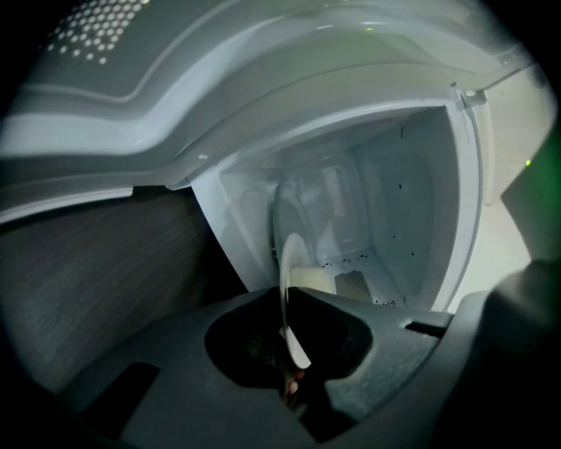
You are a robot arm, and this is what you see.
I'm trying to tell which is farther from the camera, point column 296, row 178 or point column 222, row 138. Point column 296, row 178
Estimate the camera's range to point column 365, row 162. 24 cm
Give me the range from the camera to point column 309, row 217. 37 cm
Point column 250, row 279 is it farther from camera than point column 354, row 293? No
what depth is point column 259, row 284 at 12 cm
Estimate, in the real 3D scene, the distance from point column 259, row 284 to point column 250, row 279. 1 cm
